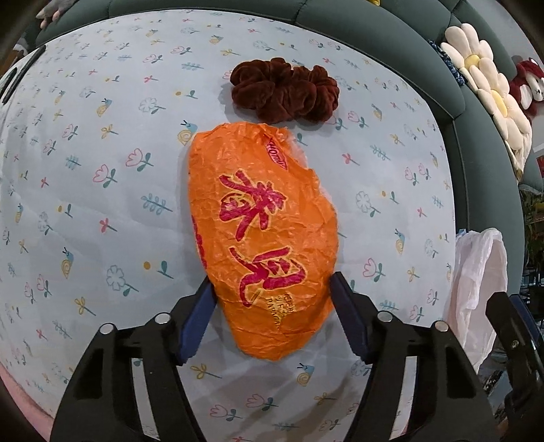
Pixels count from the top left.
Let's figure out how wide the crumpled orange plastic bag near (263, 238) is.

3.0 in

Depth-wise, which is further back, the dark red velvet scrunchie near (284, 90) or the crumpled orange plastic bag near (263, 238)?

The dark red velvet scrunchie

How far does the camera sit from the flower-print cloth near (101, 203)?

4.4 in

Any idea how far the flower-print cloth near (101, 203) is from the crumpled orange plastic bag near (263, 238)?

4.7 in

